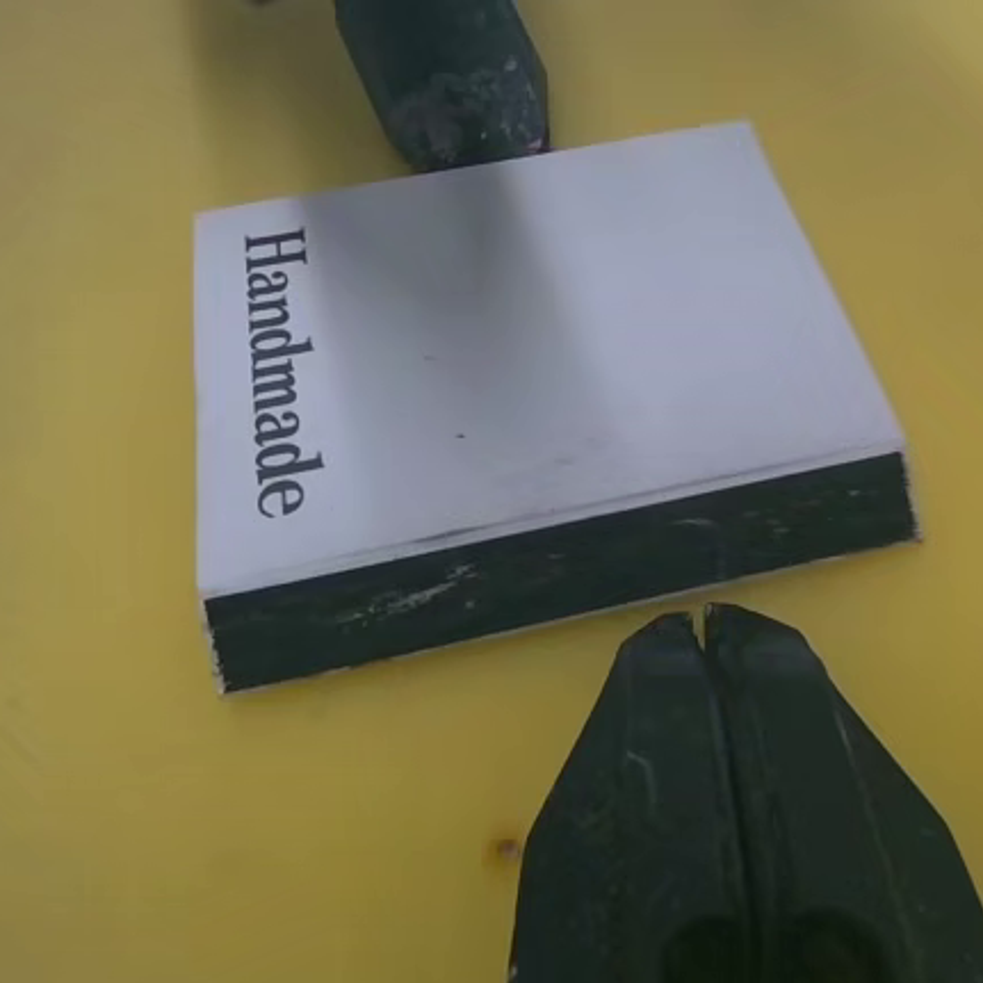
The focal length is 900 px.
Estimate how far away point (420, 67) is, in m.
0.13
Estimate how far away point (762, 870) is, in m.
0.06
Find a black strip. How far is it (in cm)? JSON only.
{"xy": [407, 605], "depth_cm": 10.2}
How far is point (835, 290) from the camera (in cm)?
12.7
